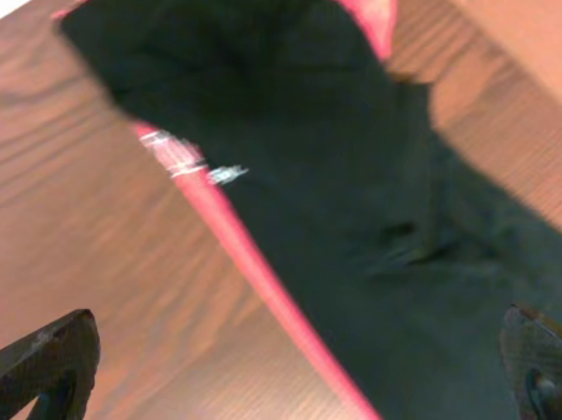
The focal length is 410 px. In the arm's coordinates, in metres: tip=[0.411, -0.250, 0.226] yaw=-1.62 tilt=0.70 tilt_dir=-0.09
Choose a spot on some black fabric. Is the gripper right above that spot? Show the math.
Black fabric: at (227, 54)
Spot straight below the gripper: (286, 316)
Error right in the picture ≈ -0.052 m
Error up in the picture ≈ 0.212 m
Picture right, in the arm's axes = (cos(yaw), sin(yaw)) = (cos(-1.62), sin(-1.62)) = (-0.049, -0.999)
Picture up, in the arm's axes = (-sin(yaw), cos(yaw)) = (0.999, -0.049)
Move = error right · picture right + error up · picture up = -0.052 · (-0.049, -0.999) + 0.212 · (0.999, -0.049) = (0.214, 0.042) m
Goal = tip + move = (0.411, -0.250) + (0.214, 0.042) = (0.625, -0.208) m
Distance to move = √(0.214² + 0.042²) = 0.218 m
Lined up (within 0.02 m)? 0.218 ≥ 0.02, so no
